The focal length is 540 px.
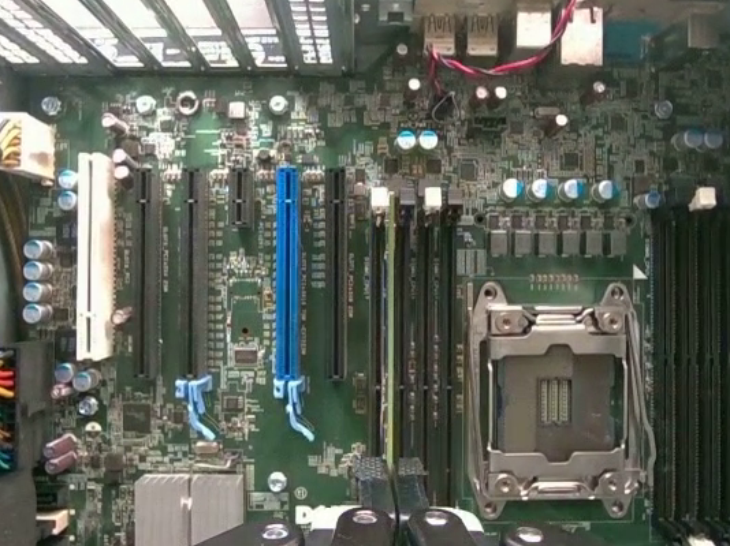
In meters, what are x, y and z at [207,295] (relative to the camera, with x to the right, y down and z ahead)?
(-0.069, 0.010, 0.235)

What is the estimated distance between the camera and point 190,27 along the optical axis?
19.9cm

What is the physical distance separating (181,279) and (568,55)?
18.4 cm

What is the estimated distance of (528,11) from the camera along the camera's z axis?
0.698 feet

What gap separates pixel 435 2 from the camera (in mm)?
213

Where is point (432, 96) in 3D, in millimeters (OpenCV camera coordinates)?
(30, -78, 237)

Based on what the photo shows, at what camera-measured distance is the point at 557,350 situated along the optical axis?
0.772 ft

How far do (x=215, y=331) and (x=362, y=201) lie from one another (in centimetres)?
8.7

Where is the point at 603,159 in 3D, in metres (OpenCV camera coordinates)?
(0.107, -0.051, 0.241)

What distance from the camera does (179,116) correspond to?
0.784 feet

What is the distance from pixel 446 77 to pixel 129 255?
0.162 m

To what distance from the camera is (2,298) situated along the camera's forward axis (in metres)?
0.230

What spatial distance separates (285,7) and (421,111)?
3.23 inches

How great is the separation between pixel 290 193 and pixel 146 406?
4.47 inches

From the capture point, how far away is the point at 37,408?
0.220 meters

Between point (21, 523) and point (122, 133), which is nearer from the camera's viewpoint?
point (21, 523)

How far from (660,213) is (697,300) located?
0.044 metres

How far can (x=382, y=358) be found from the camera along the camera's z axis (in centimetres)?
23.7

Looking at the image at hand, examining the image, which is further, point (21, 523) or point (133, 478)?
point (133, 478)

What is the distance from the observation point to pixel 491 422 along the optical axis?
23.5cm
